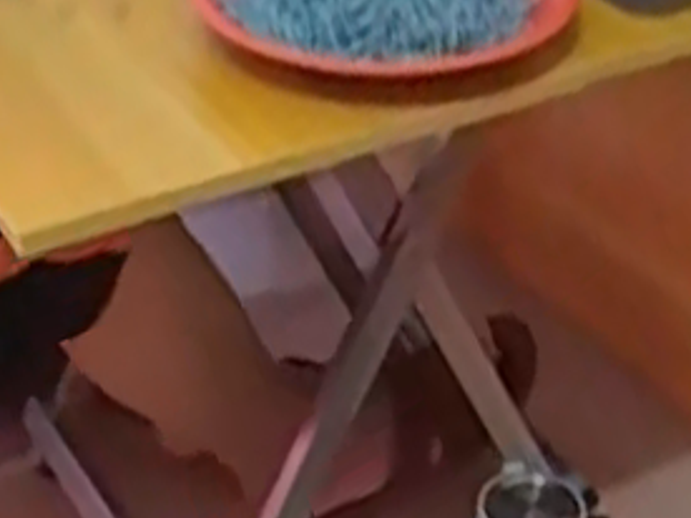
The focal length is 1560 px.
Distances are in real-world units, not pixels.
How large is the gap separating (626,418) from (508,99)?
81.9cm

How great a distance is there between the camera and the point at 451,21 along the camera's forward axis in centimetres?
79.4

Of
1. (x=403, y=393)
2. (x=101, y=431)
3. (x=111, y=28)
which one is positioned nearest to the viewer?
(x=111, y=28)

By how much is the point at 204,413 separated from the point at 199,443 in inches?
1.73

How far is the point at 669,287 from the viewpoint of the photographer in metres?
1.445

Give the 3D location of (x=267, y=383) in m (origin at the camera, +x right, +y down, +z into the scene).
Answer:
(-0.067, 0.107, 1.350)

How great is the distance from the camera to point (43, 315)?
98.7 centimetres

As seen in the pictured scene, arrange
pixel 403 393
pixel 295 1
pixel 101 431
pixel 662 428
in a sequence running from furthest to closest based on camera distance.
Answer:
1. pixel 662 428
2. pixel 101 431
3. pixel 403 393
4. pixel 295 1

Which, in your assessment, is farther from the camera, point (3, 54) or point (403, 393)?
point (403, 393)

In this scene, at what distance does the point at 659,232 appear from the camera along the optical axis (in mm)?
1389

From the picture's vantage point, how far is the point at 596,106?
124.5 cm

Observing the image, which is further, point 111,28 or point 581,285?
point 581,285

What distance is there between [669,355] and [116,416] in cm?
53.8

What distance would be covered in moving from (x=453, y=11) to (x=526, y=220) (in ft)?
1.929

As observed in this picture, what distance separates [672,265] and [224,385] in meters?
0.426

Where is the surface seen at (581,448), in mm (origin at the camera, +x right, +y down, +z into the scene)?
(241, 194, 1585)

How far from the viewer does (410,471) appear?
4.160ft

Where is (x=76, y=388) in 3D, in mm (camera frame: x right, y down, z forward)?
(-223, 107, 1301)

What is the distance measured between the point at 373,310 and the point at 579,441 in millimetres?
579

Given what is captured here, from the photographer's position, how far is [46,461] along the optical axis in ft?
4.562

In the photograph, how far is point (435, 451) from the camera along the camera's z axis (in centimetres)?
126.0

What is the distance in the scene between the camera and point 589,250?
140.7 cm

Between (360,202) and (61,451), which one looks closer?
(360,202)
